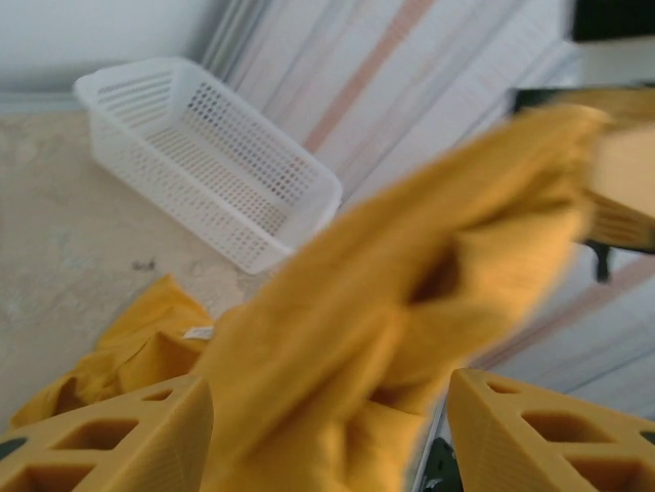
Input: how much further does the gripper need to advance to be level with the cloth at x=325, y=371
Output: 0.020 m
